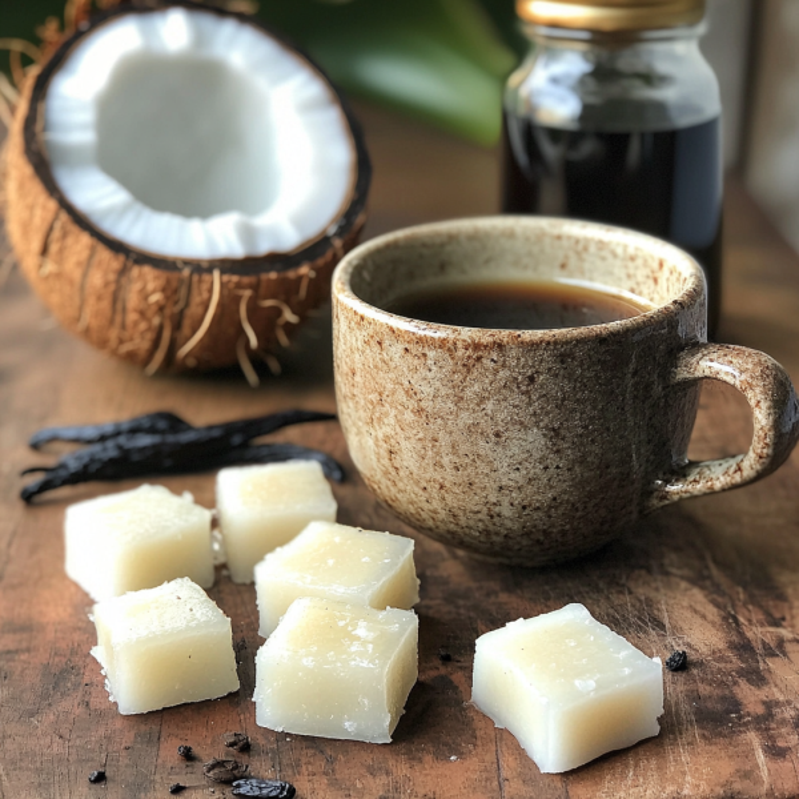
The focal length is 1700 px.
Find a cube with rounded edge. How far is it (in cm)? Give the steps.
Pixel: (567, 687)
Edge pixels: (474, 662), (662, 713)
Size in the image = sqrt((662 - 474)**2 + (713 - 662)**2) = 195 px
Actual size ~ 4.0 cm
Distance = focal length * actual size / size in the image = 1700 * 4.0 / 195 = 34.9 cm
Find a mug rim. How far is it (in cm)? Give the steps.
Pixel: (529, 223)
Edge pixels: (334, 273), (705, 278)
Size in the image = sqrt((705 - 334)**2 + (278 - 273)**2) = 371 px
Actual size ~ 8.9 cm
Distance = focal length * actual size / size in the image = 1700 * 8.9 / 371 = 40.8 cm
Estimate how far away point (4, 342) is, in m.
0.537
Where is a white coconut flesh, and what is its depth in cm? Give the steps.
Pixel: (196, 136)
Edge pixels: (47, 93), (353, 181)
Size in the image = sqrt((353 - 47)**2 + (181 - 93)**2) = 318 px
Actual size ~ 9.5 cm
Distance = focal length * actual size / size in the image = 1700 * 9.5 / 318 = 50.8 cm
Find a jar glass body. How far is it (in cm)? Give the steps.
Pixel: (619, 137)
Edge pixels: (529, 55), (721, 228)
Size in the image = sqrt((721 - 529)**2 + (228 - 55)**2) = 258 px
Actual size ~ 7.4 cm
Distance = focal length * actual size / size in the image = 1700 * 7.4 / 258 = 48.8 cm
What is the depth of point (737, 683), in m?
0.370
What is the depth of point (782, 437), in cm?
37.3
